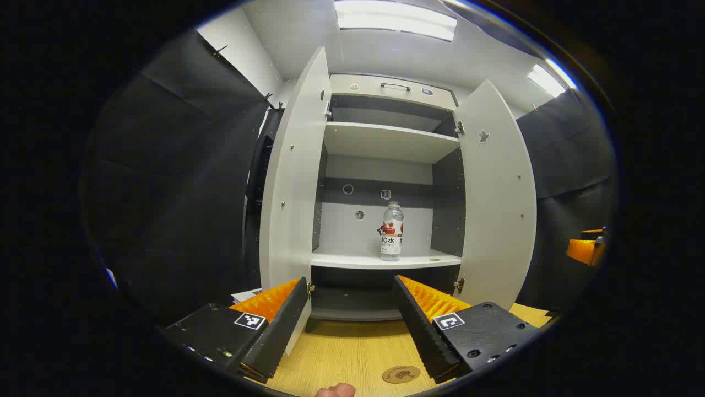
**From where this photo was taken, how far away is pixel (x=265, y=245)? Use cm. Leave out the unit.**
17.9

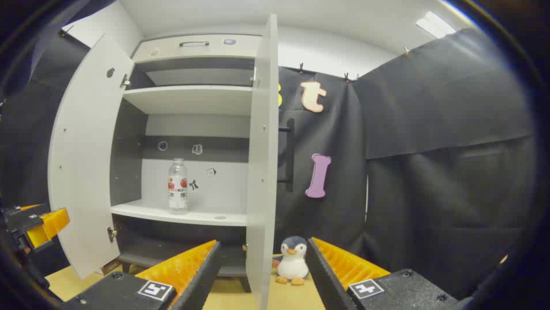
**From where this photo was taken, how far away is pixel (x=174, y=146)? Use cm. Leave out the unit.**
73.7

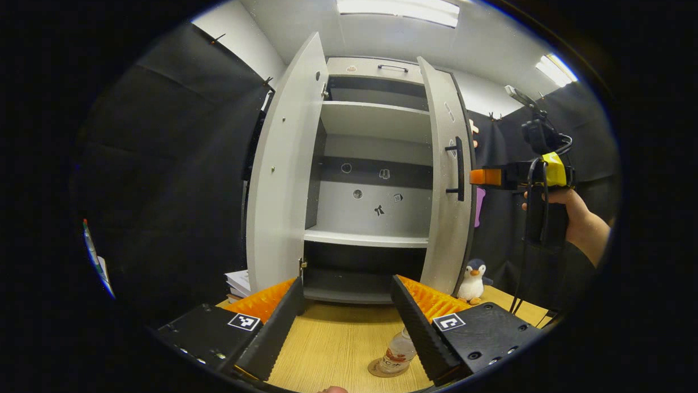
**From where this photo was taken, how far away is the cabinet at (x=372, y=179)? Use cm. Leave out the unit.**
71.7

